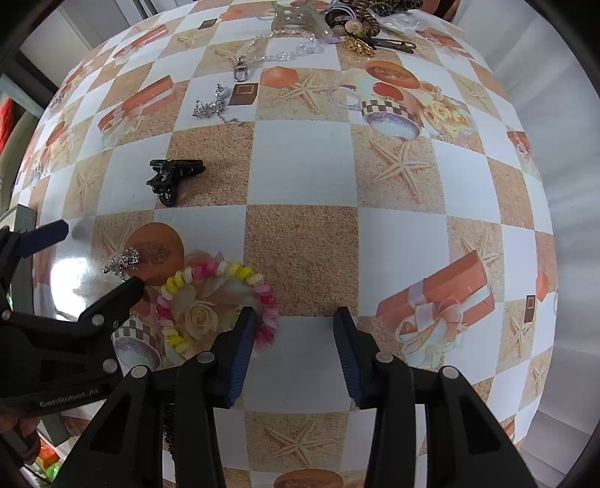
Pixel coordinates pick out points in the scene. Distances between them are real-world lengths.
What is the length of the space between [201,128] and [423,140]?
164mm

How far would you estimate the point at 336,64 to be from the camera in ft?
0.476

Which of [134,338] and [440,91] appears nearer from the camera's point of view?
[134,338]

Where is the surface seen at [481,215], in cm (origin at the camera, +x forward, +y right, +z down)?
(13.2, 14.4, -3.2)

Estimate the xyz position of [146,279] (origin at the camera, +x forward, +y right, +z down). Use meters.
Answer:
(0.128, -0.096, 0.015)

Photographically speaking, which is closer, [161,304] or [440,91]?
[161,304]

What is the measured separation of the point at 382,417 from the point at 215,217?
0.420ft

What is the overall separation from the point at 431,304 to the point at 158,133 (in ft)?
0.760

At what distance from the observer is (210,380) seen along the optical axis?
6.3cm

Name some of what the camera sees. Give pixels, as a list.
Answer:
- keyring clasp (240, 71)

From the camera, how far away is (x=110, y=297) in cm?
9.4

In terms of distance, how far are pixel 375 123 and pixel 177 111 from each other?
153 millimetres

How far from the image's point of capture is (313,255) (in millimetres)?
130

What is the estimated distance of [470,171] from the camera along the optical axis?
0.445 feet

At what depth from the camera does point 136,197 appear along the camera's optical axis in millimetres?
134

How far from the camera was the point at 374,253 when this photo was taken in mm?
130

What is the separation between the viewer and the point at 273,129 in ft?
0.452
